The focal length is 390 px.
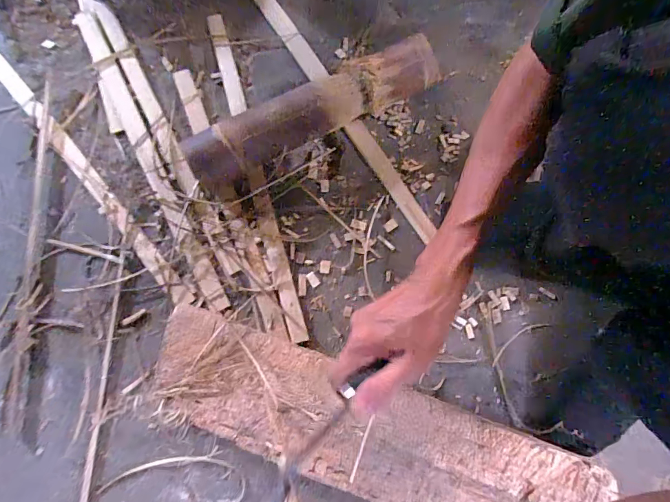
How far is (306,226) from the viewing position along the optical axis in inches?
20.60

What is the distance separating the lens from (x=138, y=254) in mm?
514

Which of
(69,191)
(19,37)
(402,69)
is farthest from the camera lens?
(19,37)

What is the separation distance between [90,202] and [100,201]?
0.49 inches

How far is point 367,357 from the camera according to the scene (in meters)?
0.323

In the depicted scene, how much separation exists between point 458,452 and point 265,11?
2.125ft

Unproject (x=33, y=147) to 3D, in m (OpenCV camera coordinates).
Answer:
(-0.411, -0.143, 0.550)

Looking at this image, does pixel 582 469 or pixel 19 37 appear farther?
pixel 19 37

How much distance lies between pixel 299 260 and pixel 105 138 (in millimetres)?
327

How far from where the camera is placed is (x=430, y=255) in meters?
0.342

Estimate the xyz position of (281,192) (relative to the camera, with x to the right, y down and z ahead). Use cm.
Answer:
(-7.0, -7.9, 52.6)

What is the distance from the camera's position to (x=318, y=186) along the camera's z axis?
531 mm

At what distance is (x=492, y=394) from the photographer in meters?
0.483

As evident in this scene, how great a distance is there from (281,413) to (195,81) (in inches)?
18.17

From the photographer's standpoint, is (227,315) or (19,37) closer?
(227,315)

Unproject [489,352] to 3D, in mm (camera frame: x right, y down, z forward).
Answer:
(198, 129, 494)

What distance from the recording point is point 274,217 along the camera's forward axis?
0.521 m

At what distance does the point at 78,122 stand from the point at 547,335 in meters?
0.698

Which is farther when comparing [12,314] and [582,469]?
[12,314]

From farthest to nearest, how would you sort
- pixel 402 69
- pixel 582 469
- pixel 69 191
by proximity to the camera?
pixel 69 191 → pixel 402 69 → pixel 582 469

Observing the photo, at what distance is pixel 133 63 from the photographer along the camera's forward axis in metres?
0.568

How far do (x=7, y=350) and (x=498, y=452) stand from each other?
1.936 feet

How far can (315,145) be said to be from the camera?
0.524 meters
